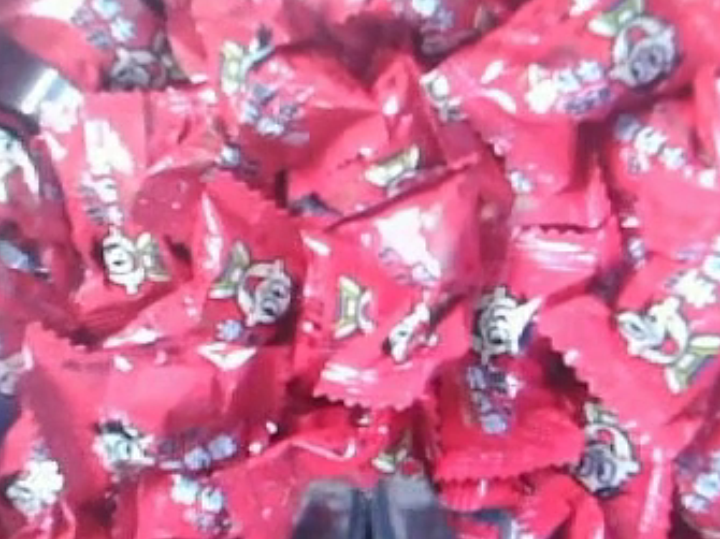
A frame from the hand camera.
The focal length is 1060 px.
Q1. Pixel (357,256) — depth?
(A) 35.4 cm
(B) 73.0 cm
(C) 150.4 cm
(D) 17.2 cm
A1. D

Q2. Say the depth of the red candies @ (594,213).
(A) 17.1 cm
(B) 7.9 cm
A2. A

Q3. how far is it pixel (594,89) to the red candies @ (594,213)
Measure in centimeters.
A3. 2.0 cm

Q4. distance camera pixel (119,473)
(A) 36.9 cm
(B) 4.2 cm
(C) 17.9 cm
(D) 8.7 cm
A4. C

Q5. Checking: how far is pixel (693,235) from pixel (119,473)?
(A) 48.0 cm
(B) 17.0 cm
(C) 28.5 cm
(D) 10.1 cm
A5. D

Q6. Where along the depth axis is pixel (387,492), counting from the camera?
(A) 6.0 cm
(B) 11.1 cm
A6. B

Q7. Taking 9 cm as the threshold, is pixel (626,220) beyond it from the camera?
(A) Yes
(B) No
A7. A

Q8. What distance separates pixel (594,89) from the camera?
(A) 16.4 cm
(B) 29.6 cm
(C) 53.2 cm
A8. A

